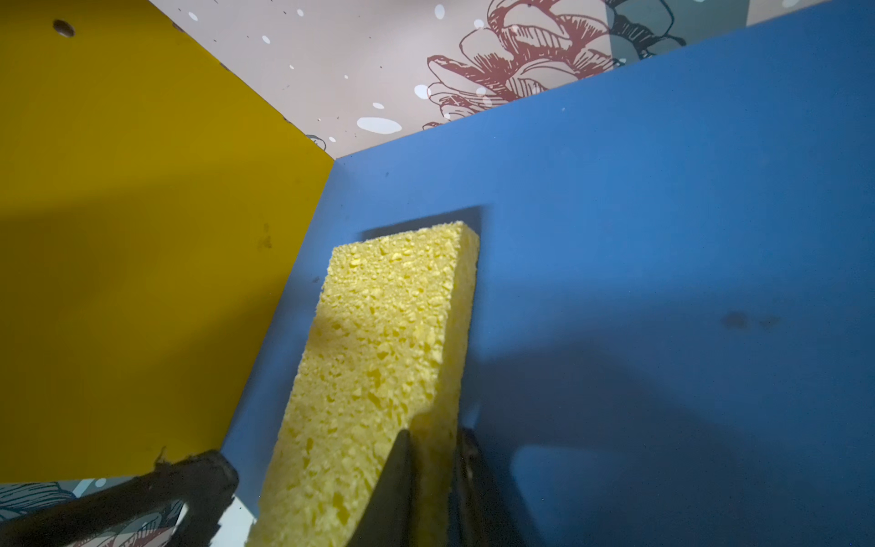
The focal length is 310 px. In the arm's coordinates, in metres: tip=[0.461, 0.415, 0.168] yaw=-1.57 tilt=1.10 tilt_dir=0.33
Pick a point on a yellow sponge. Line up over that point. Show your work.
Yellow sponge: pixel (378, 380)
Spot straight below the gripper: (436, 445)
Offset right in the image: about -0.019 m
Offset up in the image: about 0.019 m
Image right, in the arm's axes = (cos(yaw), sin(yaw)) = (cos(-1.57), sin(-1.57)) = (0.001, -1.000)
Image up, in the arm's axes = (-sin(yaw), cos(yaw)) = (1.000, 0.001)
Move = offset right * image right + offset up * image up = -0.019 * (0.001, -1.000) + 0.019 * (1.000, 0.001) = (0.019, 0.019) m
Goal = tip + move = (0.461, 0.415) + (0.019, 0.019) = (0.480, 0.434) m
Length of the move = sqrt(0.019^2 + 0.019^2) = 0.027 m
Lined up already (within 0.02 m)? 0.027 >= 0.02, so no
